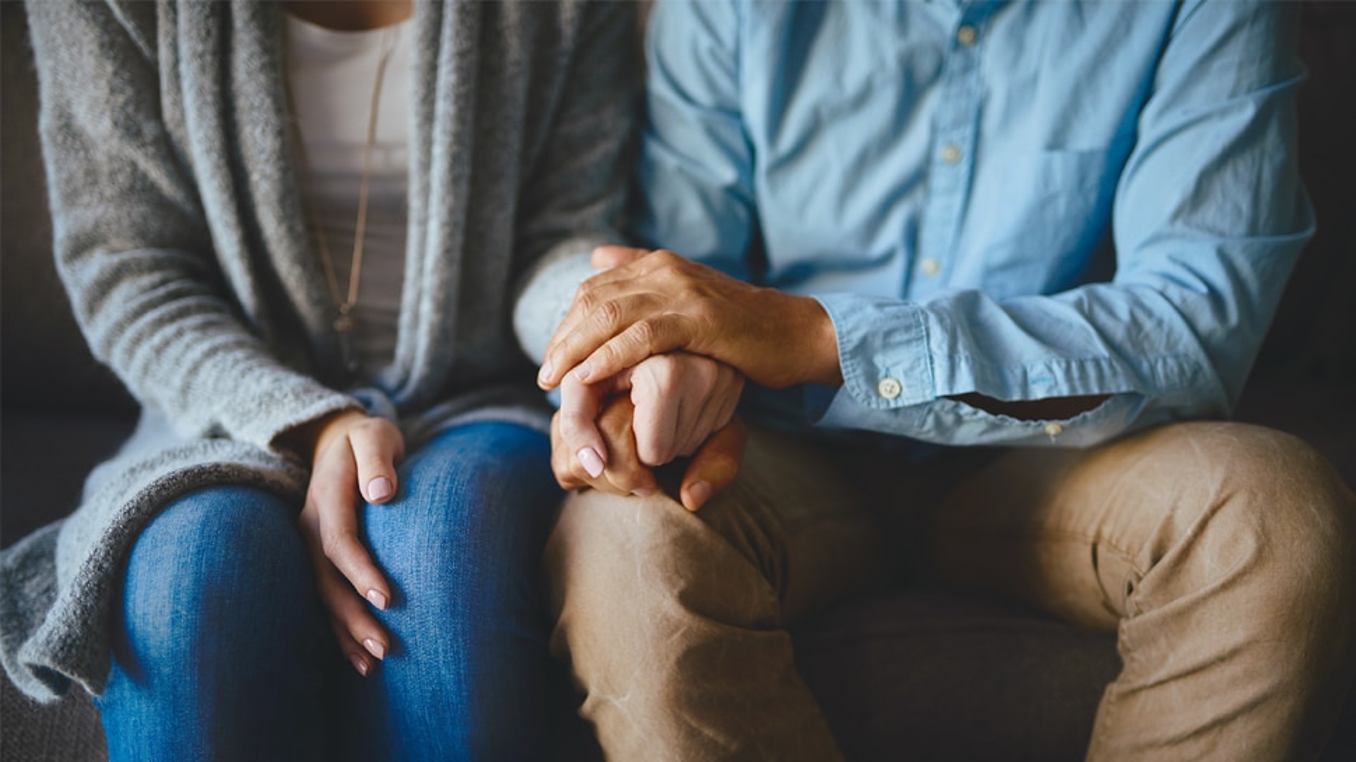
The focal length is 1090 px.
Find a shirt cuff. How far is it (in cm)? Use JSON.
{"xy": [878, 354], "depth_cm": 66.4}
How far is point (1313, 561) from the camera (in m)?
0.584
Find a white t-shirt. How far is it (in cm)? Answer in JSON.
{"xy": [339, 162], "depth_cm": 80.9}
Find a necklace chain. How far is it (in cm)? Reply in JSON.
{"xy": [359, 224], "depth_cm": 81.8}
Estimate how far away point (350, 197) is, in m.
0.817
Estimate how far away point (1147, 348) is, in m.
0.672
